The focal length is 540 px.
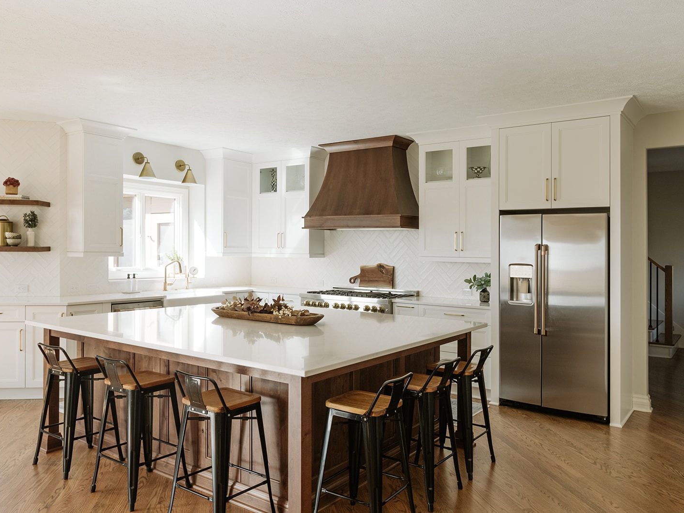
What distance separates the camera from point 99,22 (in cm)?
288

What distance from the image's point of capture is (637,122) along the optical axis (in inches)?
192

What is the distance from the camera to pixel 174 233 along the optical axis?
669 centimetres

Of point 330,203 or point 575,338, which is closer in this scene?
point 575,338

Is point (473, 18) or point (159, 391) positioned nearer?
point (473, 18)

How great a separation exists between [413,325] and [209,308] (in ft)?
5.63

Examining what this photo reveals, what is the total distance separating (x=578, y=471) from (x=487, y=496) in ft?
2.52

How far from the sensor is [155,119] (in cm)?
504

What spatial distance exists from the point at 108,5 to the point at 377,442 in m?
2.53

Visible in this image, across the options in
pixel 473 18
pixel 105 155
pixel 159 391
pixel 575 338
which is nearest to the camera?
pixel 473 18

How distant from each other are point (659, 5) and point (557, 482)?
2676 mm

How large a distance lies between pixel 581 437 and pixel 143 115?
14.9 feet

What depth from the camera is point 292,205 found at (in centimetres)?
668

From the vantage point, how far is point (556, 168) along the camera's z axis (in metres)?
4.62

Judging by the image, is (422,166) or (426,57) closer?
(426,57)

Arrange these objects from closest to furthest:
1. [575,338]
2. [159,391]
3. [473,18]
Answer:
1. [473,18]
2. [159,391]
3. [575,338]

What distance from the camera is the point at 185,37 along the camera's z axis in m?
3.09

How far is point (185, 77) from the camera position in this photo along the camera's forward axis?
3799 mm

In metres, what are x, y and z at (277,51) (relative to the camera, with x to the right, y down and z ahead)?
(-0.40, -1.26, 3.30)

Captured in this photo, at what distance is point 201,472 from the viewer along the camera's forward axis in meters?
3.12

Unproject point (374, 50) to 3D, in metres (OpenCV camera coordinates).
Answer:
(0.20, -1.26, 3.30)

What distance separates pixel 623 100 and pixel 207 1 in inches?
129

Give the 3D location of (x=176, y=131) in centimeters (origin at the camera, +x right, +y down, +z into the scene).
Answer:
(-171, -129, 551)
